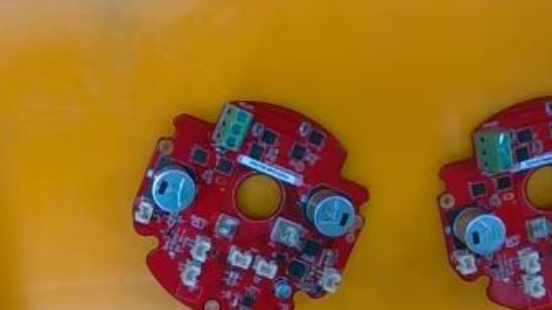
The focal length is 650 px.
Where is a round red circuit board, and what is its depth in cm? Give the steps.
Position in the image: (191, 187)
Edges: (145, 171), (350, 253)
Size in the image = √((350 − 145)² + (253 − 171)²) = 221 px
True size ≈ 9.2 cm
Distance from the camera = focal length × true size / size in the image = 650 × 9.2 / 221 = 27.1 cm
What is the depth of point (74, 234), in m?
0.275
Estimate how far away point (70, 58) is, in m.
0.250
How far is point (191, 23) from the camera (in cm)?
24.7
